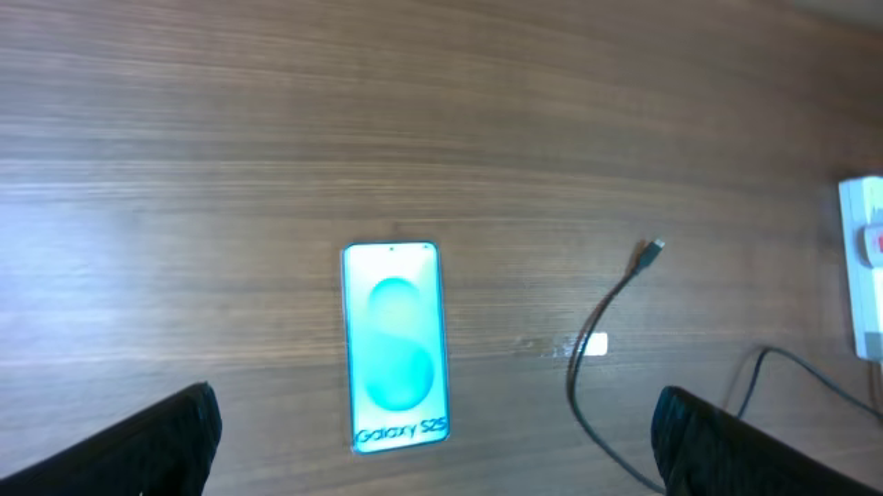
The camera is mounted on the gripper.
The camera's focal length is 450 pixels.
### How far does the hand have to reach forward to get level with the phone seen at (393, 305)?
20.0 cm

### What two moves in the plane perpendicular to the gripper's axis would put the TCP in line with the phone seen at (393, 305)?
Left by 3.4 cm, down by 10.5 cm

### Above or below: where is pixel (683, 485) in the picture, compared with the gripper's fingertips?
Below

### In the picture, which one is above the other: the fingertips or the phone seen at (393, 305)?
The phone seen at (393, 305)

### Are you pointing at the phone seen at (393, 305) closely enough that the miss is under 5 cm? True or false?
False

